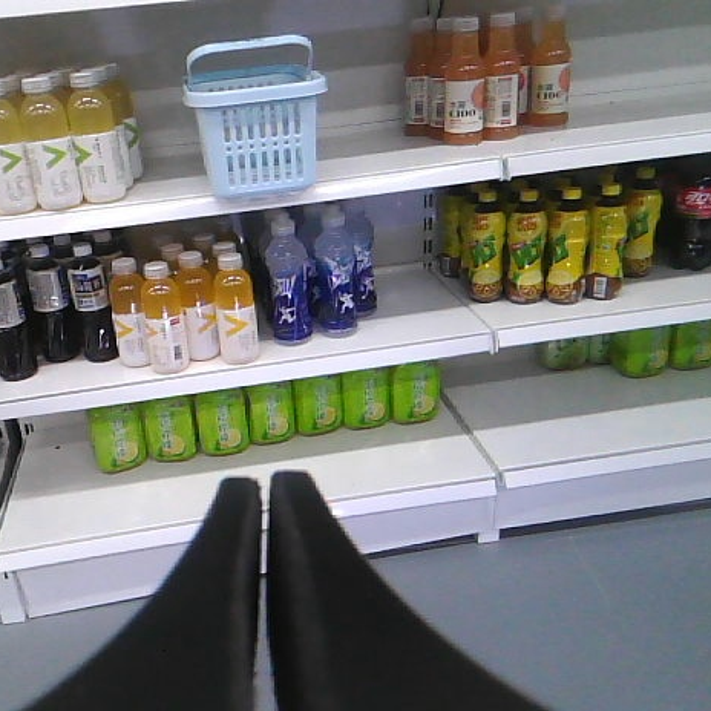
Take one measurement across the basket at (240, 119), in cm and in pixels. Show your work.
Real size ≈ 16.7 cm
Edges: (196, 125), (316, 110)
Size in pixels = √((316 − 196)² + (125 − 110)²) = 121 px
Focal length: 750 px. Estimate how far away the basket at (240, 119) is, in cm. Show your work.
Depth = focal length × real size / size in pixels = 750 × 16.7 / 121 = 103.5 cm
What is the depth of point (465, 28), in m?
1.205
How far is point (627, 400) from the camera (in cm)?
152.0
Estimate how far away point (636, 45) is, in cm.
147.1
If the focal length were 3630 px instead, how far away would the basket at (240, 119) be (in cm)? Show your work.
Depth = focal length × real size / size in pixels = 3630 × 16.7 / 121 = 501.0 cm
